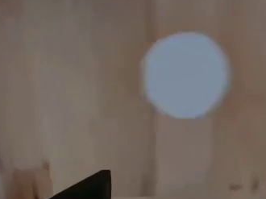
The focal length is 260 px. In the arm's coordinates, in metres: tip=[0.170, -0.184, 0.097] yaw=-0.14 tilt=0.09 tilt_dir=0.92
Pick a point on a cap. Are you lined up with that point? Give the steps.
Cap: pixel (185, 74)
Going straight down, the gripper lands at: (178, 123)
Gap right in the picture ≈ 0.000 m
Gap up in the picture ≈ 0.042 m
Picture right, in the arm's axes = (cos(yaw), sin(yaw)) = (cos(-0.14), sin(-0.14)) = (0.990, -0.140)
Picture up, in the arm's axes = (-sin(yaw), cos(yaw)) = (0.140, 0.990)
Move = gap right × picture right + gap up × picture up = 0.000 × (0.990, -0.140) + 0.042 × (0.140, 0.990) = (0.006, 0.042) m
New position = tip + move = (0.170, -0.184) + (0.006, 0.042) = (0.176, -0.142) m
Distance to move = √(0.006² + 0.042²) = 0.042 m
Lined up (within 0.02 m)? 0.042 ≥ 0.02, so no
